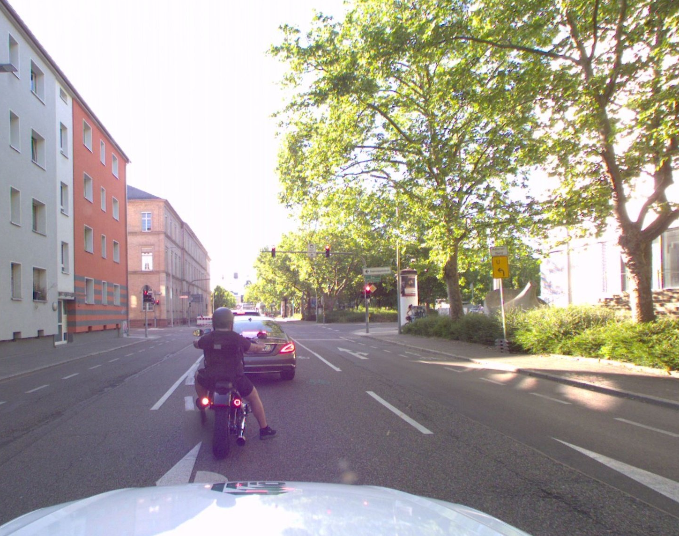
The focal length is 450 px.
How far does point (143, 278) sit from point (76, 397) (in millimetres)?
40919

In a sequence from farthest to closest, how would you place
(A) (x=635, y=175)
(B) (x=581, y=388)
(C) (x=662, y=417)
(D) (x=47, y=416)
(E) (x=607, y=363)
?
(A) (x=635, y=175)
(E) (x=607, y=363)
(B) (x=581, y=388)
(C) (x=662, y=417)
(D) (x=47, y=416)

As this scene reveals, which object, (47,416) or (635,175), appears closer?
(47,416)

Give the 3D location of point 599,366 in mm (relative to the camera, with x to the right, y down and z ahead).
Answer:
(5871, 2348, 12084)

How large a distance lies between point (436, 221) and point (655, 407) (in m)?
13.7

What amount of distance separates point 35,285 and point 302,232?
38579 mm

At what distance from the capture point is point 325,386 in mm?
9017

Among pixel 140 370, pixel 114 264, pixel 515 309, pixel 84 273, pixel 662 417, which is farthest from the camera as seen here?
pixel 114 264

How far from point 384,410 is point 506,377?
5.07 m

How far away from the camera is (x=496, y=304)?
64.8 ft

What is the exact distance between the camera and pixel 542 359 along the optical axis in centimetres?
1385

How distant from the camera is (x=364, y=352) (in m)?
17.0

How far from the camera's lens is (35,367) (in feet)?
38.4

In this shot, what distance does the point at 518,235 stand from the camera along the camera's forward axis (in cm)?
2291

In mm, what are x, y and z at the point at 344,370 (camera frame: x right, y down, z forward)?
(24, 2566, 11516)

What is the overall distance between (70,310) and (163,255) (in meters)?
26.9

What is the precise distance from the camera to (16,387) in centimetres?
871

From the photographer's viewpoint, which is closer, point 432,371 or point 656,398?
point 656,398

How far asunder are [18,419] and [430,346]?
1587 centimetres

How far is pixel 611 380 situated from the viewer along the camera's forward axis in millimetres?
10345

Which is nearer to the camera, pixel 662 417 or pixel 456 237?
pixel 662 417

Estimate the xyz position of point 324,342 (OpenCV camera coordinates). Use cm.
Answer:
(-92, 359, 2208)

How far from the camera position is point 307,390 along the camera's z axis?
336 inches
